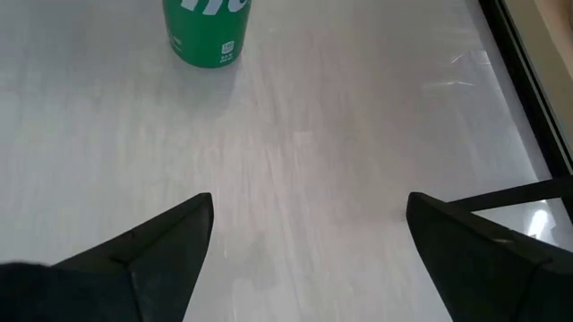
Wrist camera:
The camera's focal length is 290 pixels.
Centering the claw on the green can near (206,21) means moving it 0.068 metres left and 0.075 metres up.
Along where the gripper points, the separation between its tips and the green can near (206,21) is 0.134 metres.
